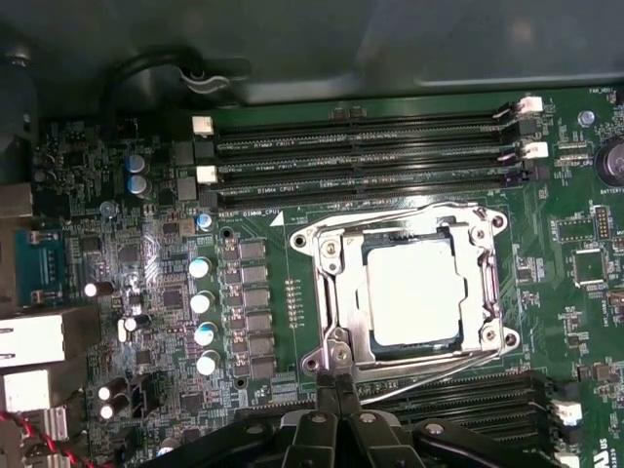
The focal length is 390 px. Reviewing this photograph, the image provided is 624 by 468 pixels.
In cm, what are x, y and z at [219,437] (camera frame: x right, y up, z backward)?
(-2.3, -5.0, -9.6)

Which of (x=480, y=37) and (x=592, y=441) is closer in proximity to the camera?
(x=480, y=37)

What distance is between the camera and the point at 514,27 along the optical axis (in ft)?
0.440

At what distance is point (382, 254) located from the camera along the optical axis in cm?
16.9

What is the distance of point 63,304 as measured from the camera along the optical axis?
16.2 centimetres

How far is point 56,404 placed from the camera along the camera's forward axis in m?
0.141

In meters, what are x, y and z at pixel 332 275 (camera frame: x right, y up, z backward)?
(0.009, -0.016, -0.170)

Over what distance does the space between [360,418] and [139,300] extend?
108 millimetres

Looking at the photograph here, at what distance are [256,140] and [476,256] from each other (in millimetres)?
112

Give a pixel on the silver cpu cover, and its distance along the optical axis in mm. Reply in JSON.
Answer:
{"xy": [336, 283], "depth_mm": 169}

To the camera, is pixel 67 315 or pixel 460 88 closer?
pixel 67 315

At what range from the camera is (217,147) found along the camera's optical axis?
0.558 ft

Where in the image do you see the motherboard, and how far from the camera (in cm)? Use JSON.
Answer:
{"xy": [147, 274], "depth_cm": 16.8}

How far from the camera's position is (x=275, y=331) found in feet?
0.563

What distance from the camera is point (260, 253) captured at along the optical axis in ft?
0.541

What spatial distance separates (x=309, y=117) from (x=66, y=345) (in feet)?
0.442

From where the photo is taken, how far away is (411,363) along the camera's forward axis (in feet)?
0.569

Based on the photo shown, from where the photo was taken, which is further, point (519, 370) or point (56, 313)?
point (519, 370)

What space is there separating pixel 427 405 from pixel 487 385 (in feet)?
0.097
